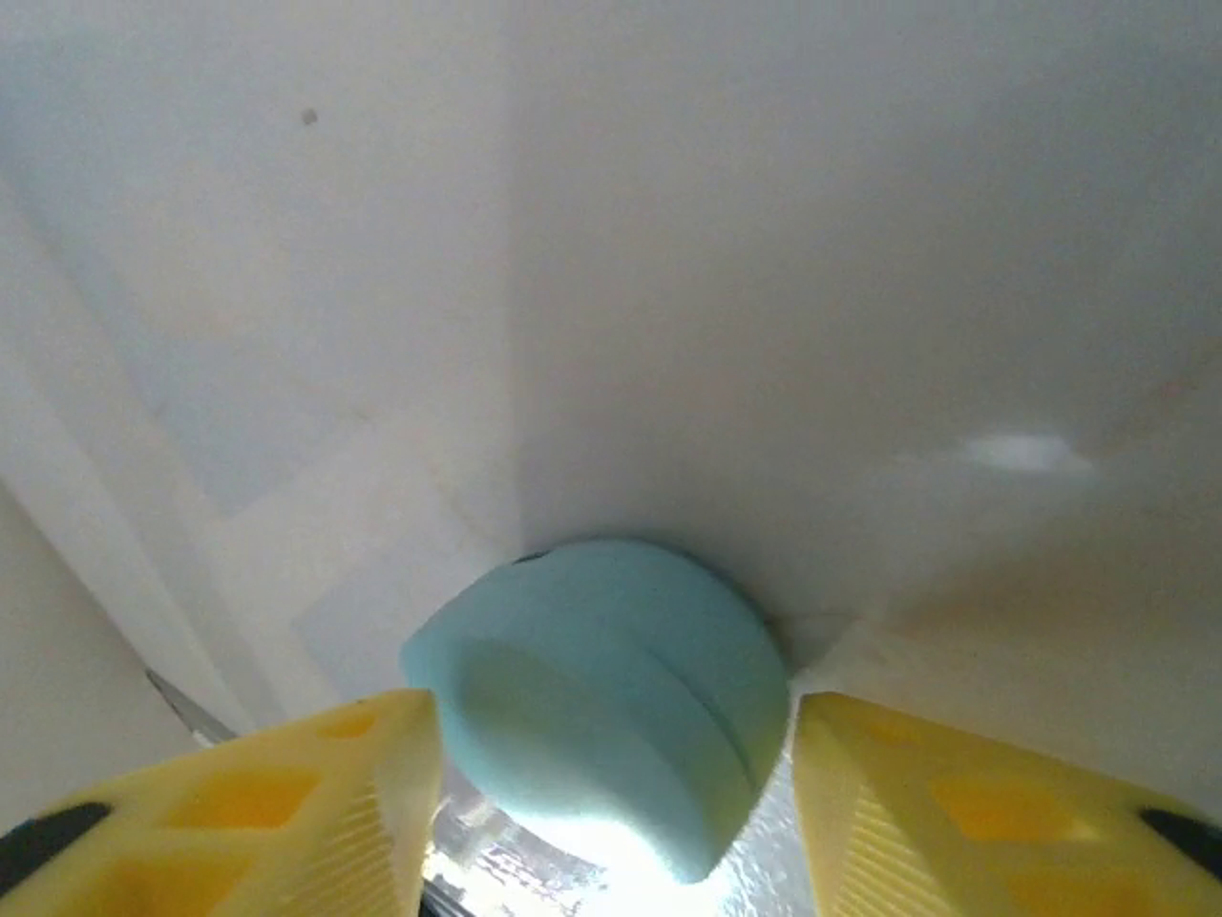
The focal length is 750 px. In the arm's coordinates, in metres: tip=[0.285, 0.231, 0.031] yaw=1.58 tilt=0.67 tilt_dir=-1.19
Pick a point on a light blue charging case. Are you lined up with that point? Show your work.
Light blue charging case: at (604, 698)
Spot straight below the gripper: (618, 727)
Gap right in the image ≈ 0.003 m
Gap up in the image ≈ 0.017 m
Image right, in the arm's axes = (cos(yaw), sin(yaw)) = (cos(1.58), sin(1.58)) = (-0.009, 1.000)
Image up, in the arm's axes = (-sin(yaw), cos(yaw)) = (-1.000, -0.009)
Move = gap right · image right + gap up · image up = 0.003 · (-0.009, 1.000) + 0.017 · (-1.000, -0.009) = (-0.017, 0.003) m
Target = tip + move = (0.285, 0.231) + (-0.017, 0.003) = (0.268, 0.234) m
Length of the move = √((-0.017)² + 0.003²) = 0.017 m
Lined up (within 0.02 m)? 0.017 < 0.02, so yes
